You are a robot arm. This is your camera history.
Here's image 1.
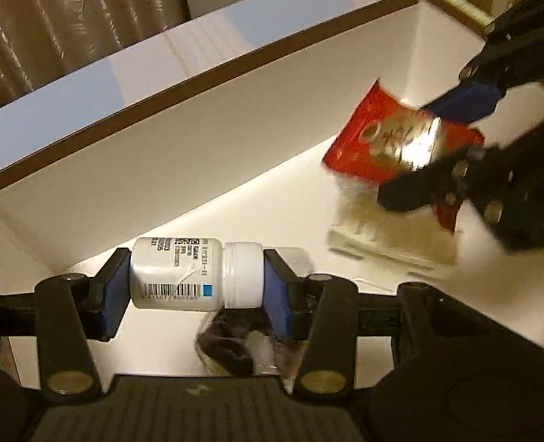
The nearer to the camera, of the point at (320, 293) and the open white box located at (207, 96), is the point at (320, 293).
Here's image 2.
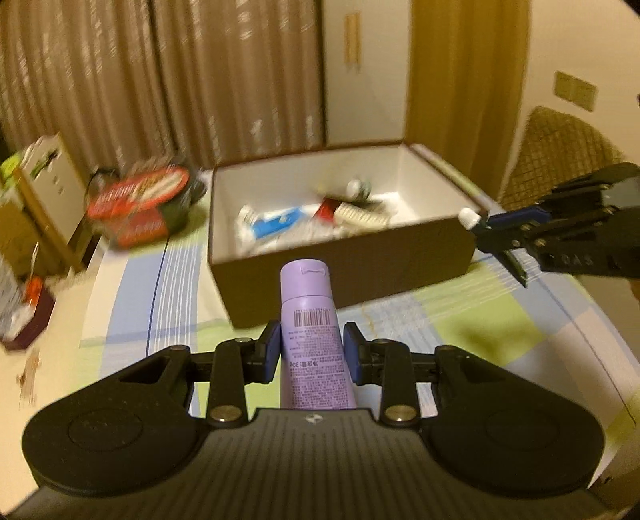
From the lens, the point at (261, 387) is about 11.7 inches away.
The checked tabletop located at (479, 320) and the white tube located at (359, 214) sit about 9.3 inches from each other.
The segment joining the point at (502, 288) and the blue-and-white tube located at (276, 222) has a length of 14.8 inches.
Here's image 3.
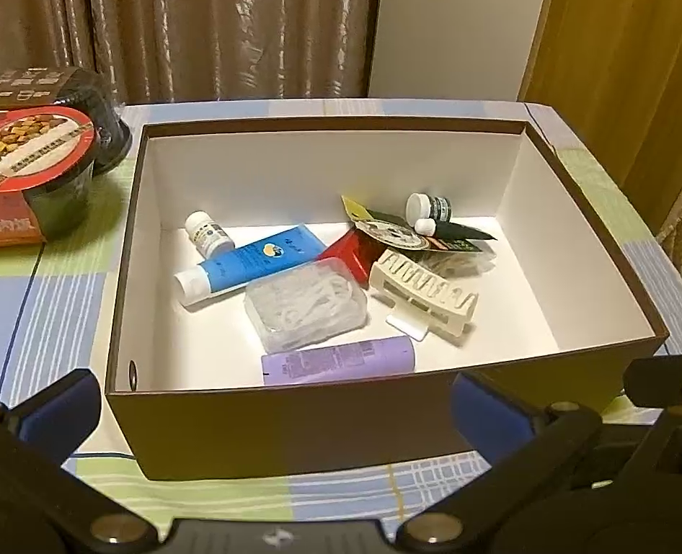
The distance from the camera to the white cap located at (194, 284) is 16.1 inches.
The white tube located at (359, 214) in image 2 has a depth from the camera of 17.9 inches.
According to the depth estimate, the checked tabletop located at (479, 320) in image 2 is 13.5 inches from the camera.
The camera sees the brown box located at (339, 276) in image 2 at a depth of 13.2 inches.
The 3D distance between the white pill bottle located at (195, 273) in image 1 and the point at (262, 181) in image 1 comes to 7.9 inches.
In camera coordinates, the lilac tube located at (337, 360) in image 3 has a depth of 15.1 inches.
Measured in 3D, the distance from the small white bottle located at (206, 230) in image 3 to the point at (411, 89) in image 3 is 36.3 inches.
